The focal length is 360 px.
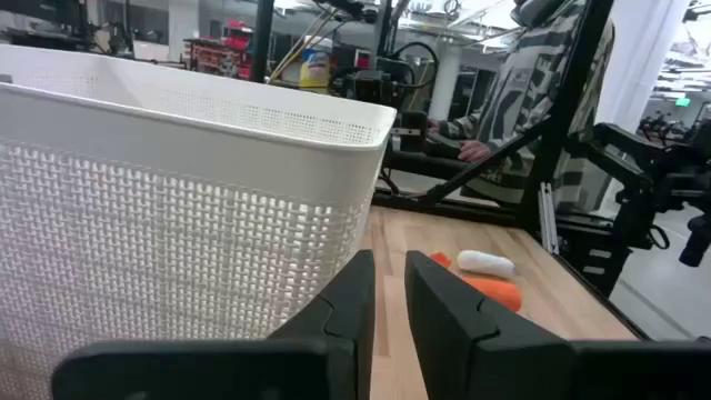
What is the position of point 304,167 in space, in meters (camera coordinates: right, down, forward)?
(-0.021, -0.014, 0.143)

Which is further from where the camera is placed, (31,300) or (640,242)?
(640,242)

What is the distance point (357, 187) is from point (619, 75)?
4.099 m

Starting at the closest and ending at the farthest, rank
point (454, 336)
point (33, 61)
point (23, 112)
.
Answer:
point (454, 336) < point (23, 112) < point (33, 61)

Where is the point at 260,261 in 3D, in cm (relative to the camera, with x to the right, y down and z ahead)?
(-4.5, 2.7, 16.5)

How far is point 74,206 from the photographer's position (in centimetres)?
15.6

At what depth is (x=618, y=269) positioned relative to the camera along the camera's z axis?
3.023ft

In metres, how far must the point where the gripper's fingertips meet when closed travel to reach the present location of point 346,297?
0.038

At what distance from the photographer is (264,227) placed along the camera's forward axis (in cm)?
15.7

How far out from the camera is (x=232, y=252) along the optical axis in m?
0.165

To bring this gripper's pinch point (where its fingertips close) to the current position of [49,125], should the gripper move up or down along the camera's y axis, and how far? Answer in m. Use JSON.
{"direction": "up", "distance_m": 0.050}

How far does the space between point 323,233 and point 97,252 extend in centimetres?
10.8

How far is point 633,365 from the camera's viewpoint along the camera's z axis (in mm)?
35

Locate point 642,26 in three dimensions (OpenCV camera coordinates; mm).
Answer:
(2505, -1564, 3139)

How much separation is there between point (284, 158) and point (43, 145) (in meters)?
0.099

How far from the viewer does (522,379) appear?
4.4 centimetres

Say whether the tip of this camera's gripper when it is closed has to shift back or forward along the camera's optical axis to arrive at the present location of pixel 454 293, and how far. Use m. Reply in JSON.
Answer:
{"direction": "back", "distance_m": 0.034}

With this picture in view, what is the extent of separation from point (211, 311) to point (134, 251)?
0.047m

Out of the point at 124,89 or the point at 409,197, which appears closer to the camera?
the point at 124,89

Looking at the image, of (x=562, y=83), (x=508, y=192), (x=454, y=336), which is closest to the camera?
(x=454, y=336)

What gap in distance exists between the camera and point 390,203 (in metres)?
0.886

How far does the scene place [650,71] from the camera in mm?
3218

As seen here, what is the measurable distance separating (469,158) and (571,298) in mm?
585

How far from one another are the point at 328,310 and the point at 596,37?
802 millimetres

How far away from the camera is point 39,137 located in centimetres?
14.3

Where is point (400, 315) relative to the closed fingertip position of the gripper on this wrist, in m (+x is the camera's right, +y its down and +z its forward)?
(0.042, 0.120, 0.339)

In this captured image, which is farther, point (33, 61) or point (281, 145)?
point (33, 61)
